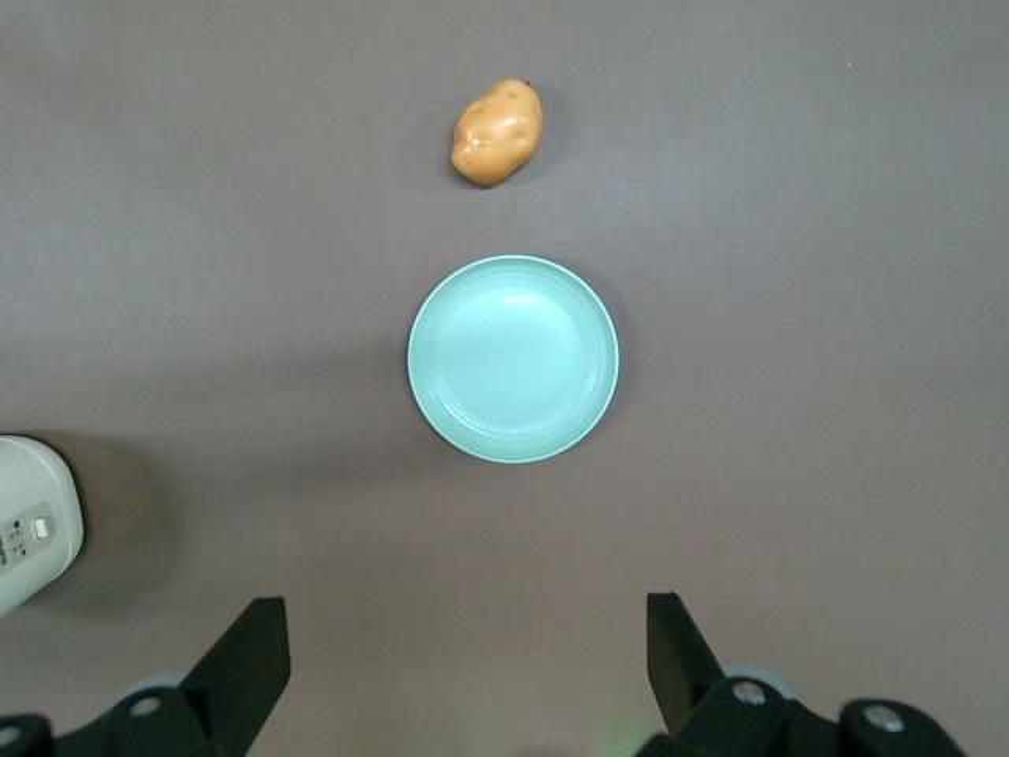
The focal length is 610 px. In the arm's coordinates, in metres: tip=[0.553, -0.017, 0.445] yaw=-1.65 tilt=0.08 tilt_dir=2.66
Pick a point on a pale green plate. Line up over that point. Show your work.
Pale green plate: at (511, 358)
Spot straight below the gripper: (516, 344)
Error right in the picture ~ -0.006 m
Error up in the picture ~ -0.014 m
Picture right, in the arm's axes = (cos(yaw), sin(yaw)) = (cos(-1.65), sin(-1.65)) = (-0.079, -0.997)
Picture up, in the arm's axes = (-sin(yaw), cos(yaw)) = (0.997, -0.079)
Move = error right * picture right + error up * picture up = -0.006 * (-0.079, -0.997) + (-0.014) * (0.997, -0.079) = (-0.013, 0.007) m
New position = tip + move = (0.553, -0.017) + (-0.013, 0.007) = (0.540, -0.010) m
Length of the move = sqrt((-0.013)**2 + 0.007**2) = 0.015 m
Lined up before moving (within 0.02 m)? 0.015 < 0.02, so yes
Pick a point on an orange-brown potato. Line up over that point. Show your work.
Orange-brown potato: at (500, 131)
Spot straight below the gripper: (516, 344)
Error right in the picture ~ -0.010 m
Error up in the picture ~ 0.186 m
Picture right, in the arm's axes = (cos(yaw), sin(yaw)) = (cos(-1.65), sin(-1.65)) = (-0.079, -0.997)
Picture up, in the arm's axes = (-sin(yaw), cos(yaw)) = (0.997, -0.079)
Move = error right * picture right + error up * picture up = -0.010 * (-0.079, -0.997) + 0.186 * (0.997, -0.079) = (0.186, -0.005) m
New position = tip + move = (0.553, -0.017) + (0.186, -0.005) = (0.739, -0.022) m
Length of the move = sqrt(0.186**2 + (-0.005)**2) = 0.186 m
Lined up before moving (within 0.02 m)? 0.186 >= 0.02, so no
